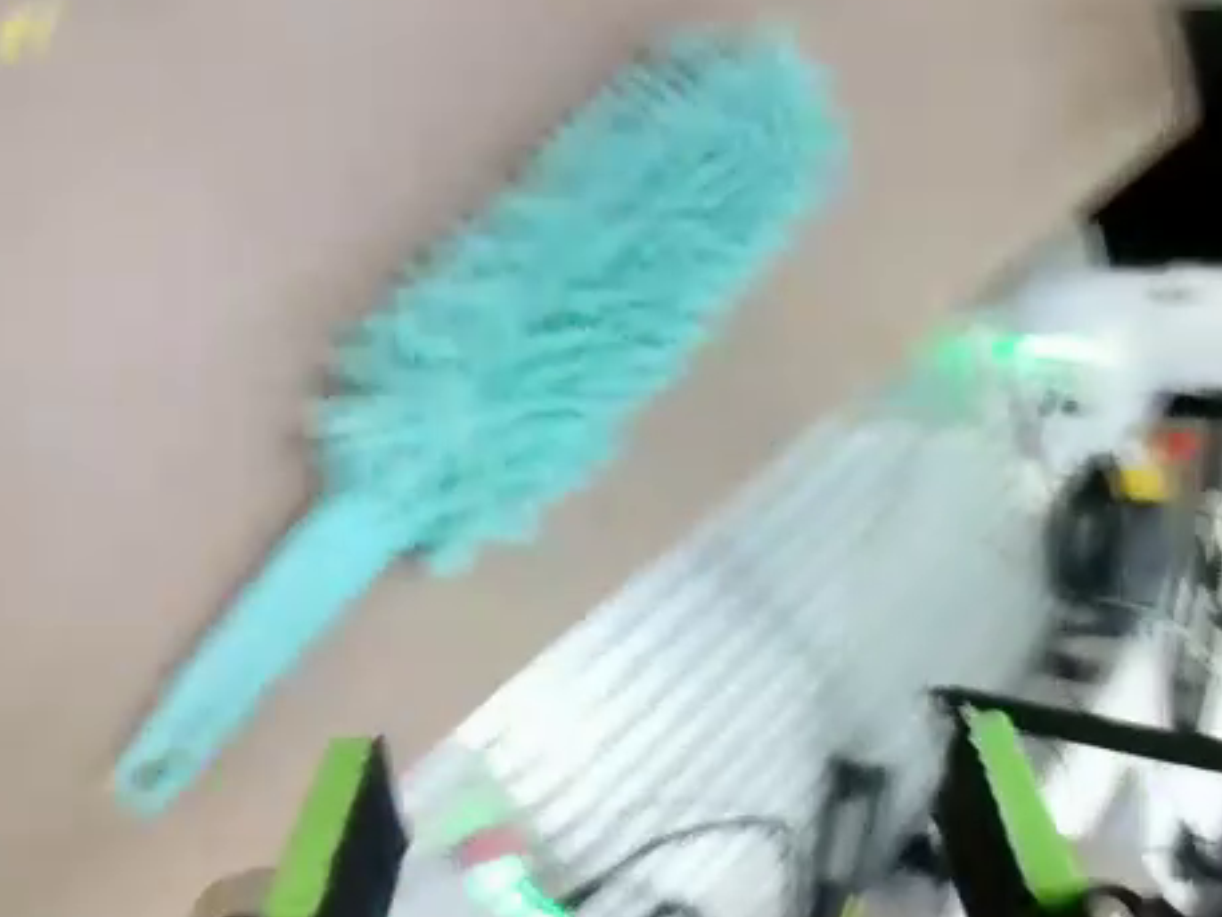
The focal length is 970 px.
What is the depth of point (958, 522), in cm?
88.9
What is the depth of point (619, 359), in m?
0.406
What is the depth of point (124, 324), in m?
0.297
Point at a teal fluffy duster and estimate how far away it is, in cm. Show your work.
Pixel: (496, 383)
Edge pixels: (362, 324), (543, 506)
Size in pixels = sqrt((543 - 362)^2 + (506 - 324)^2) = 257 px
Real size: about 10.5 cm
Depth = focal length * real size / size in pixels = 970 * 10.5 / 257 = 39.6 cm
